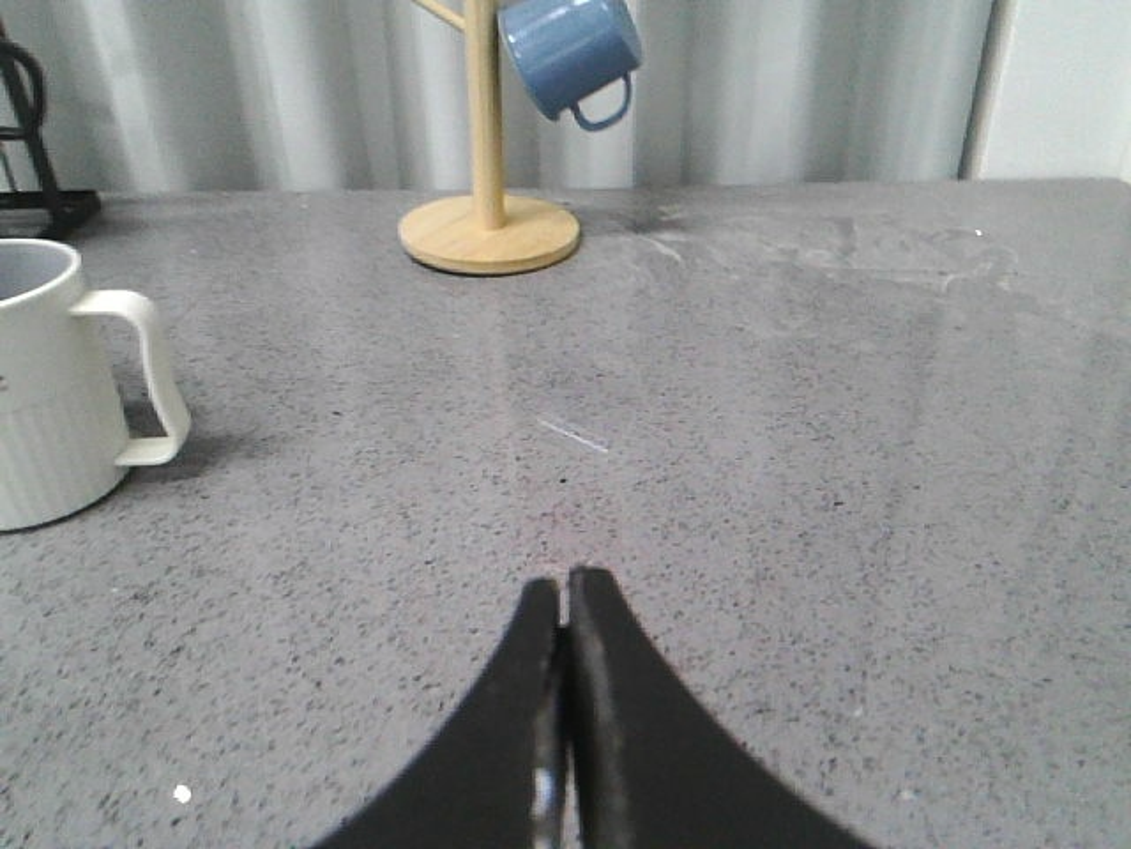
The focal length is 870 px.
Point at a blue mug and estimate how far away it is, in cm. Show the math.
Pixel: (571, 48)
Edge pixels: (515, 65), (638, 65)
Apparent size = 638 - 515 = 123 px
Physical size ≈ 7.7 cm
Depth = focal length × physical size / apparent size = 870 × 7.7 / 123 = 54.5 cm
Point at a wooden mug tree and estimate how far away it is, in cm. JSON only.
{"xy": [492, 230], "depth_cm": 60.6}
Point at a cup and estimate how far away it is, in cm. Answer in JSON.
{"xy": [68, 450], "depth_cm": 34.7}
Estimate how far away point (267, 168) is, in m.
0.76
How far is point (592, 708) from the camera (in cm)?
8.4
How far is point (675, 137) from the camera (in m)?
0.75
